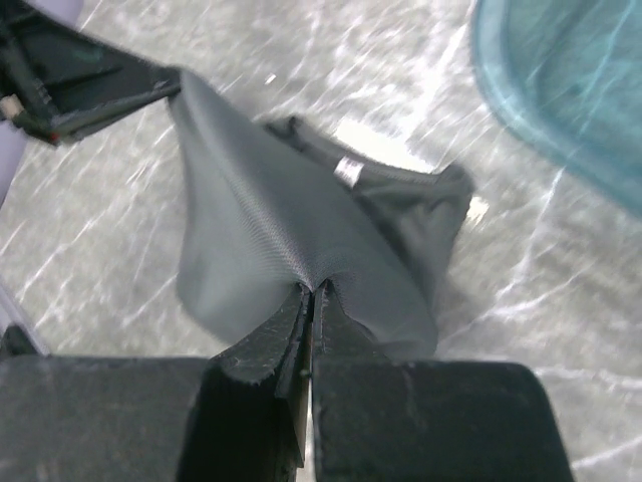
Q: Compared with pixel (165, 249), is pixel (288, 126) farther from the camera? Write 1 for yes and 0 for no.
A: 0
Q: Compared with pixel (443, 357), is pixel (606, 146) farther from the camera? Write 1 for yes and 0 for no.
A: 0
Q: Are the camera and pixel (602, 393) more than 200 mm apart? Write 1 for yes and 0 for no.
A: 1
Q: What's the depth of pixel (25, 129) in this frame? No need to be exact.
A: 226 mm
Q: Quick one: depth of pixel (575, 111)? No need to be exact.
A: 258 mm
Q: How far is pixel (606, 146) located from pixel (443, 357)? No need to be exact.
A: 178 mm
